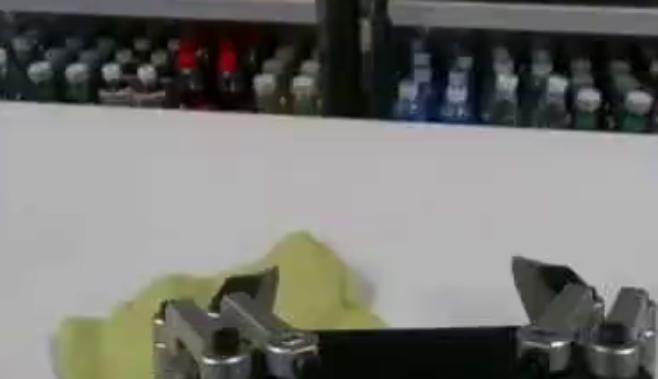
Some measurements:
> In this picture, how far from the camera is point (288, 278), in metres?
0.319 metres.
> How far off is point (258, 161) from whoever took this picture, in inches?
16.3 inches.
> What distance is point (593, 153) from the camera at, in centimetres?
40.2 centimetres.
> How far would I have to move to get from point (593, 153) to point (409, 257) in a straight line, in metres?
0.173 metres.
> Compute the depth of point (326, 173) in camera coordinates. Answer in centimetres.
39.9 centimetres.
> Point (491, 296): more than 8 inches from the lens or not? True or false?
True.
